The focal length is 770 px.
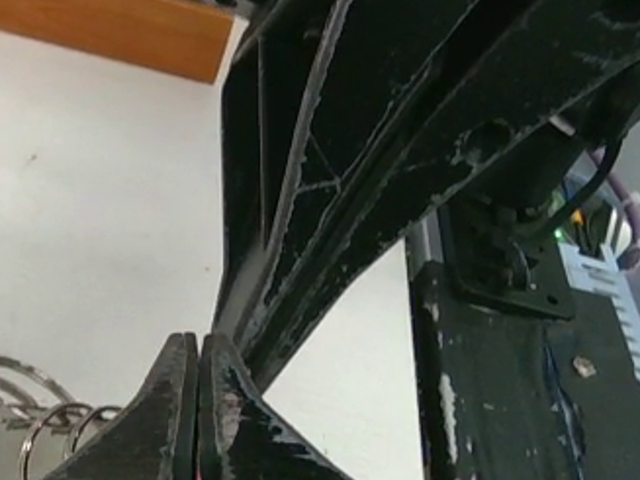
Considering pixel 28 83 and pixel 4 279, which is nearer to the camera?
pixel 4 279

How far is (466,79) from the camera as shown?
12.9 cm

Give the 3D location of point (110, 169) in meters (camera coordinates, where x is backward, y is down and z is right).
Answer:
(-0.390, -0.037, -0.109)

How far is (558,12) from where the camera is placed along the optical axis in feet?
0.385

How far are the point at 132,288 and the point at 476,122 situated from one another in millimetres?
237

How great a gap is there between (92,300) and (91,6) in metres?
0.196

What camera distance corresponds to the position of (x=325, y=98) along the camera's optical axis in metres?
0.132

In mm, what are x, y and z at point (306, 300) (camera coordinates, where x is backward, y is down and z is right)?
(-155, 12, -3)

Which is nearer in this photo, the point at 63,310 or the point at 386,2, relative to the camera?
the point at 386,2

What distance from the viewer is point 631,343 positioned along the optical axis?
1.423 ft

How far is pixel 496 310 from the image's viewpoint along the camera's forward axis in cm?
41.5

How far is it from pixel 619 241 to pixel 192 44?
0.290 m

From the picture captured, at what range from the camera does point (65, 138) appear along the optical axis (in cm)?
39.4

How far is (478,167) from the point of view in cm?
14.2

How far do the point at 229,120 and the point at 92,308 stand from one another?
17.1 cm

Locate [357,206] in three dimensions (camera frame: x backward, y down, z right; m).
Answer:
(-0.145, -0.006, 0.006)

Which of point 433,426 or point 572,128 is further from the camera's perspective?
point 572,128

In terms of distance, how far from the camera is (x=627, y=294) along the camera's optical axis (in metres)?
0.466

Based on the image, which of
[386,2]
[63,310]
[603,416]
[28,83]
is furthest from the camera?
[28,83]

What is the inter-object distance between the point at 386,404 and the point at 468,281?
0.096m

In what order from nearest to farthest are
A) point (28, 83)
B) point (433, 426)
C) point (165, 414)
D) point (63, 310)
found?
1. point (165, 414)
2. point (63, 310)
3. point (433, 426)
4. point (28, 83)

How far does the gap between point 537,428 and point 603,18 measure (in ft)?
0.924

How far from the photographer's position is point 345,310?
380 millimetres
